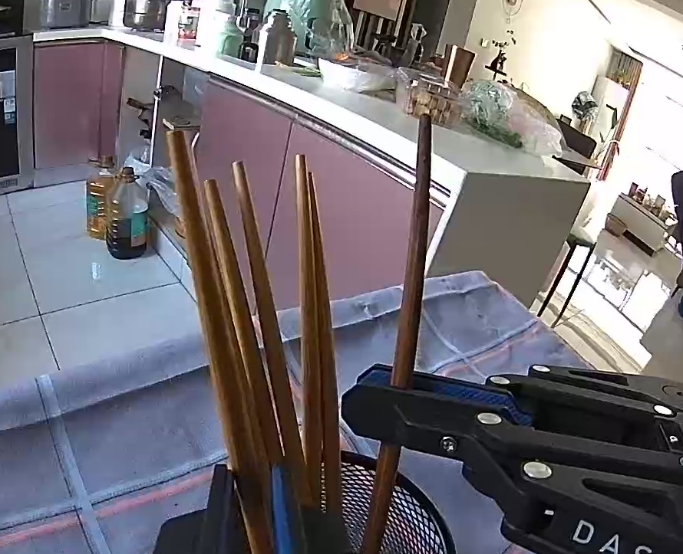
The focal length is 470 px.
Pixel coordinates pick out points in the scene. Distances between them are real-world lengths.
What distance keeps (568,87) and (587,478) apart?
20.062 ft

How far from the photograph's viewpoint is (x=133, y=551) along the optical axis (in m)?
0.196

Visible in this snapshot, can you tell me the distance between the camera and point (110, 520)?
0.674 feet

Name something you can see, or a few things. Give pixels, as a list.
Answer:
- black wire-mesh cylindrical holder [409,529]

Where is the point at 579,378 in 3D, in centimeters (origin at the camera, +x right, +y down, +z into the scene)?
(9.3, 3.4, 16.2)

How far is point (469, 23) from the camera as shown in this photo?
414.3 cm

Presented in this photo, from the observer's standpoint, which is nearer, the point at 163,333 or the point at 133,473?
the point at 133,473

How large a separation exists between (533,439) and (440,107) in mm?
949

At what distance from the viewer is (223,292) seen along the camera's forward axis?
15.0cm

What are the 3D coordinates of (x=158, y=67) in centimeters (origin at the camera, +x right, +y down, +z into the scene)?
(-61.0, -78.1, 149.6)

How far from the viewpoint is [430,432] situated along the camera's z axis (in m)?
0.131

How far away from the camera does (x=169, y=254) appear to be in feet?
5.478

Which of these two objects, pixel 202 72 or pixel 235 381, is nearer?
pixel 235 381

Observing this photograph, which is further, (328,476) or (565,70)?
(565,70)

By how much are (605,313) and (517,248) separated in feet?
10.508

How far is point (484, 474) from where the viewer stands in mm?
112

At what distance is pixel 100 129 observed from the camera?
2041 millimetres

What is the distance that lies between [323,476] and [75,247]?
5.931 ft
